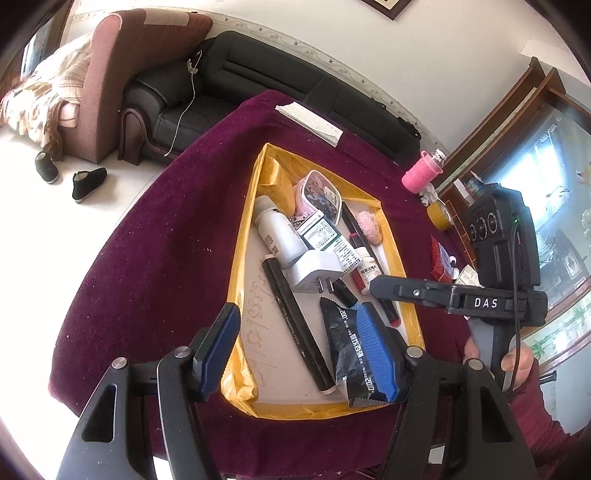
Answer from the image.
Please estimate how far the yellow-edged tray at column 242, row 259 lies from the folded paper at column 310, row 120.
21.1 inches.
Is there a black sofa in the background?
Yes, against the wall
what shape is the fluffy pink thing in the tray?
Roughly round, like a ball
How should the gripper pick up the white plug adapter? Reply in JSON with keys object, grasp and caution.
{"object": "white plug adapter", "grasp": "close the jaws on the sides of the plastic body", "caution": "keep off the metal prongs and avoid knocking nearby items"}
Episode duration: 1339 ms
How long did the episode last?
The episode lasted 1339 ms.
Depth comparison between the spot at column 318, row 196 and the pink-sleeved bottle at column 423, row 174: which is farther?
The pink-sleeved bottle.
